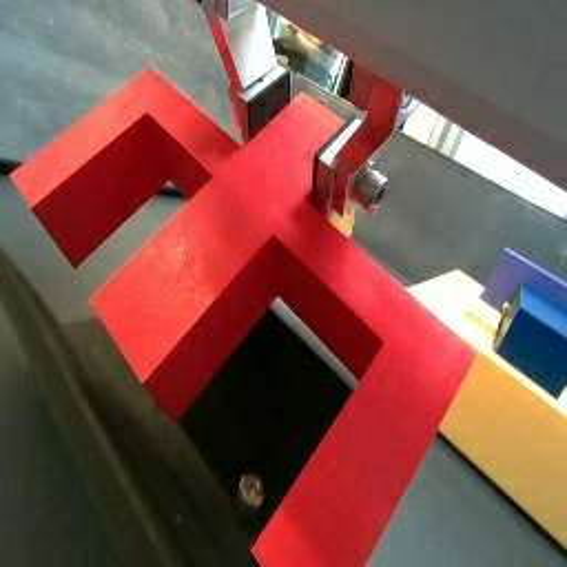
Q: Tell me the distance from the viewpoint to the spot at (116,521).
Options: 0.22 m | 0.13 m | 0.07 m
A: 0.07 m
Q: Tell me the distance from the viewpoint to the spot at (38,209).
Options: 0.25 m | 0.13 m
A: 0.13 m
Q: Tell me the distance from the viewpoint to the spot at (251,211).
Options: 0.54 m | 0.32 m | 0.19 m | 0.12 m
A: 0.12 m
